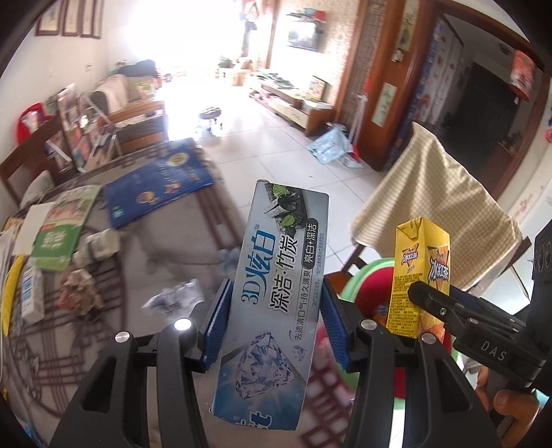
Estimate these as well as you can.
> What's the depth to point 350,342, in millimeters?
70 millimeters
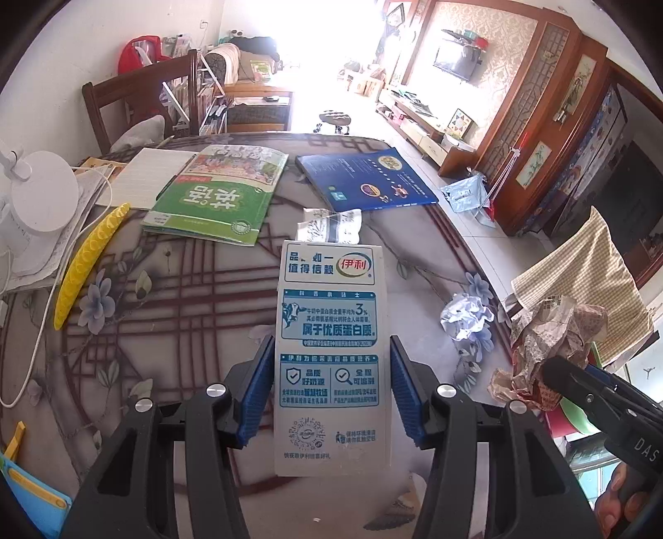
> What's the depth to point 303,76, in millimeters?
3685 millimeters
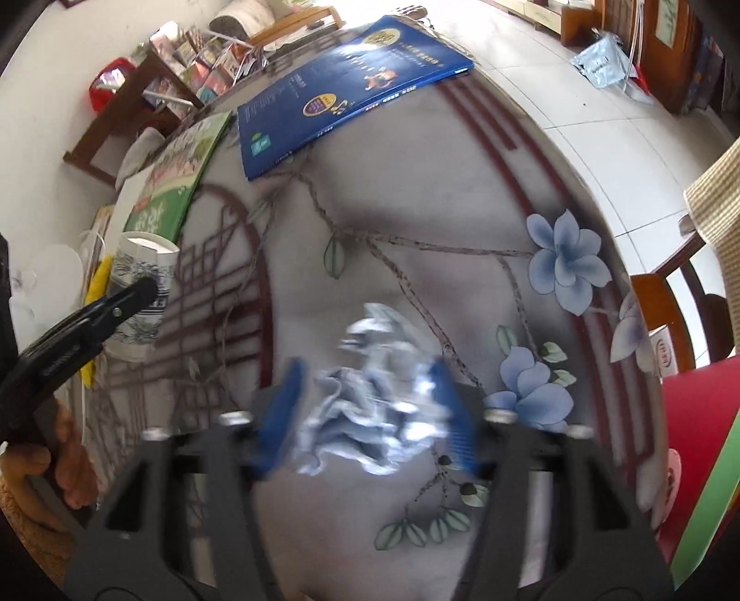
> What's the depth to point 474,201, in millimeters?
169 millimeters
